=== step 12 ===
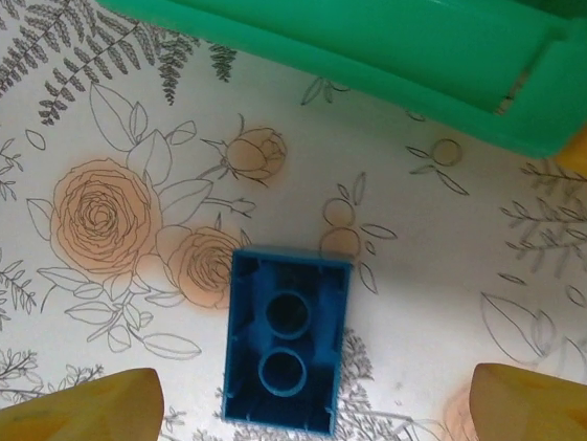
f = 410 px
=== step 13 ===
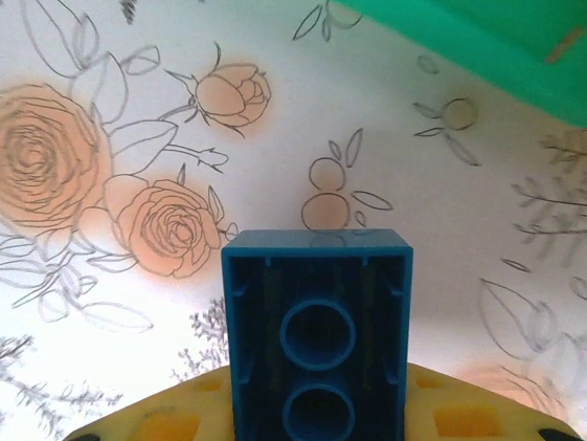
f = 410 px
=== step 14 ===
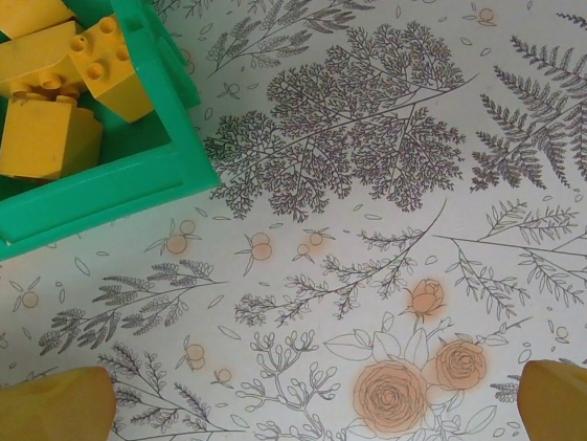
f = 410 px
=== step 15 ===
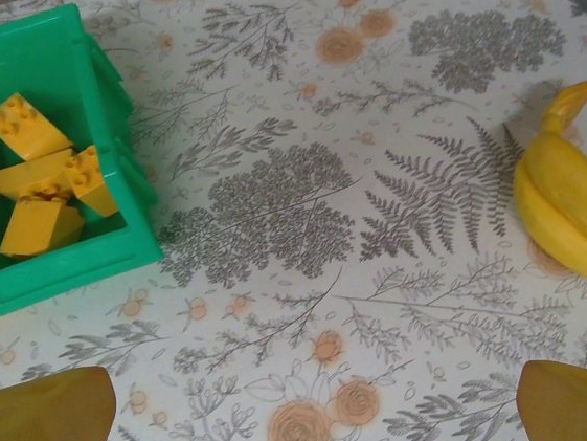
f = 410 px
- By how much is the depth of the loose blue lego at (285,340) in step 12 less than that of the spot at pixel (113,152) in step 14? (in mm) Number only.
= 122
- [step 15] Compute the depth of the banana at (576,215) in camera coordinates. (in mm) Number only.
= 238
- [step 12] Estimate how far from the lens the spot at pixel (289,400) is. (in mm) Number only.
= 114
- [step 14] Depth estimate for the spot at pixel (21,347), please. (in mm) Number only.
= 233
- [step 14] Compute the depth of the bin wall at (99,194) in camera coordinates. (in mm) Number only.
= 195
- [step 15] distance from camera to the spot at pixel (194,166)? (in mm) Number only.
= 327
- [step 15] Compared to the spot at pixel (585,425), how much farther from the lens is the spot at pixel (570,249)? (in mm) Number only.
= 181
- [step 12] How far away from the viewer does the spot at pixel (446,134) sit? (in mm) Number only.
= 120
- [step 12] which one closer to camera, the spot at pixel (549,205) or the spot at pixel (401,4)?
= spot at pixel (401,4)
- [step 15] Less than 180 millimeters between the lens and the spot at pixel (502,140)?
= no
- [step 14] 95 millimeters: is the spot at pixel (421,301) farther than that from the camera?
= yes
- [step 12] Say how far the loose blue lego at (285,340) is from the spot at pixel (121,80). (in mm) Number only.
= 99
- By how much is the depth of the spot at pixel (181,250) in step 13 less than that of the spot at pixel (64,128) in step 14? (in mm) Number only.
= 90
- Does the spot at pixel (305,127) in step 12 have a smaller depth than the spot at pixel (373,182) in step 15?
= yes
